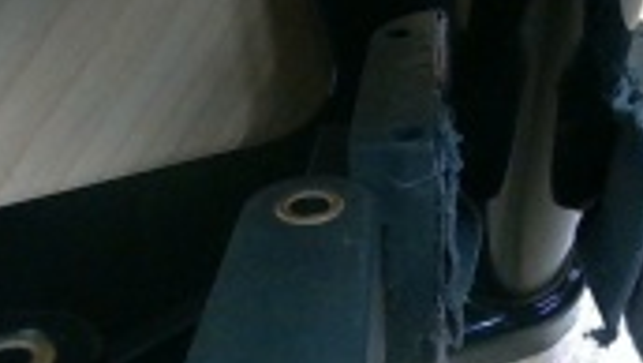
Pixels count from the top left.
Q1. What's the camera's distance to the spot at pixel (263,241) in centimetres? Leave out the unit.
A1. 7.2

Q2. What's the camera's distance to the spot at pixel (117,192) in centimetres? Leave out the unit.
A2. 12.3

Q3. What's the camera's distance to the spot at pixel (540,58) in centimetres? Leave out the unit.
A3. 7.8

Q4. What's the camera's distance to the spot at pixel (24,203) in centimetres? Leave out the unit.
A4. 12.7

Q5. What's the camera's distance to the spot at pixel (368,125) in centimetres? Leave out the unit.
A5. 8.3

